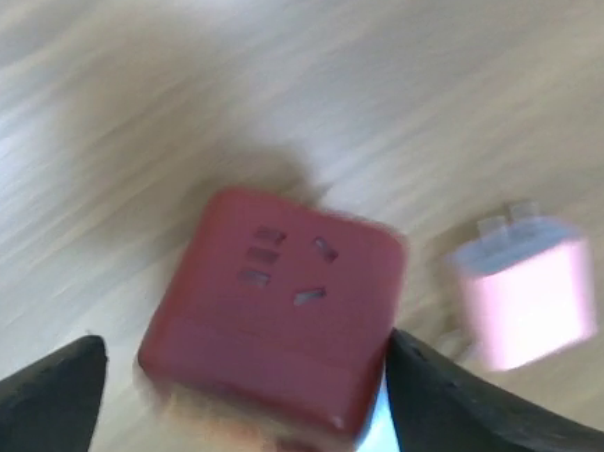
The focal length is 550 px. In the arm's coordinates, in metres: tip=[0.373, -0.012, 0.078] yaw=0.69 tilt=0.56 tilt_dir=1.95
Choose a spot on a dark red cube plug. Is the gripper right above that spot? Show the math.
Dark red cube plug: pixel (270, 327)
Spot straight below the gripper: (243, 346)
Gap right in the picture ≈ 0.004 m
Gap up in the picture ≈ 0.011 m
Picture right, in the arm's axes = (cos(yaw), sin(yaw)) = (cos(0.69), sin(0.69)) = (0.771, 0.637)
Picture up, in the arm's axes = (-sin(yaw), cos(yaw)) = (-0.637, 0.771)
Move = gap right × picture right + gap up × picture up = 0.004 × (0.771, 0.637) + 0.011 × (-0.637, 0.771) = (-0.004, 0.011) m
Target = tip + move = (0.373, -0.012) + (-0.004, 0.011) = (0.369, -0.001) m
Distance to move = √((-0.004)² + 0.011²) = 0.012 m
Lined up (within 0.02 m)? 0.012 < 0.02, so yes
